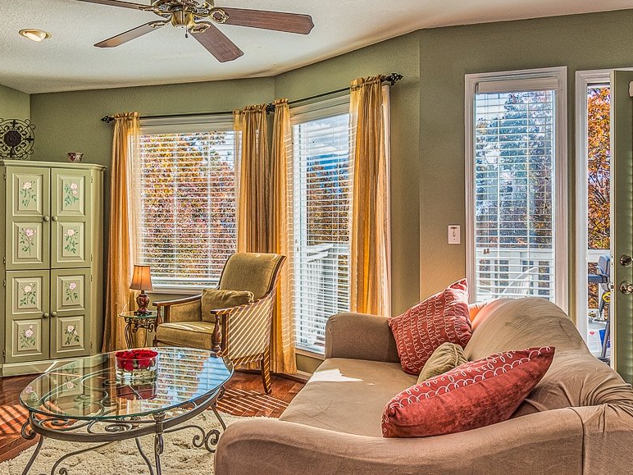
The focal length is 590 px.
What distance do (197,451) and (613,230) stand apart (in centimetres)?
259

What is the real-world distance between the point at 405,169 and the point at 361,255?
2.22 feet

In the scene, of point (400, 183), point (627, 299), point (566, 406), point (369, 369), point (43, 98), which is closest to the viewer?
point (566, 406)

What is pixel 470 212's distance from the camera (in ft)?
12.9

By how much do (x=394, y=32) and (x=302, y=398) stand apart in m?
2.64

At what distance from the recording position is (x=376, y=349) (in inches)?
130

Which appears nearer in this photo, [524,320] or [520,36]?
[524,320]

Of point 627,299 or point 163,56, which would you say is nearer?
point 627,299

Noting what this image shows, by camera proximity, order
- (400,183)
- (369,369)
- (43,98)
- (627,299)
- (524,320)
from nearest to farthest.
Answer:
1. (524,320)
2. (369,369)
3. (627,299)
4. (400,183)
5. (43,98)

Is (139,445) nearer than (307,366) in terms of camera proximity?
Yes

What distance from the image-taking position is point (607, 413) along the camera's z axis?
4.57 ft

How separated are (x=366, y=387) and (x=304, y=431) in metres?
1.31

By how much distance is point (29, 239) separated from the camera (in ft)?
15.1

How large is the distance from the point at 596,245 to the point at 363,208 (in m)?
1.69

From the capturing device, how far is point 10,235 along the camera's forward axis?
4493 millimetres

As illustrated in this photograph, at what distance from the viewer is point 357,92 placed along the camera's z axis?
4323 mm

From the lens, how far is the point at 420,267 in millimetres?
4017

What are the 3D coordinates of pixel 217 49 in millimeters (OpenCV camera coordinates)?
(-553, -1026, 3200)

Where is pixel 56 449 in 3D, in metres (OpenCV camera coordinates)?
(-1.39, 1.14, 2.92)

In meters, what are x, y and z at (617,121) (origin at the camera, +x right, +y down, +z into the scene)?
(1.60, -0.63, 3.56)

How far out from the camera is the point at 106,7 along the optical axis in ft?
10.9

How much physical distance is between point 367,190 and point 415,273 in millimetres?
680

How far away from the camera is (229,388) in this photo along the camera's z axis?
14.7 feet
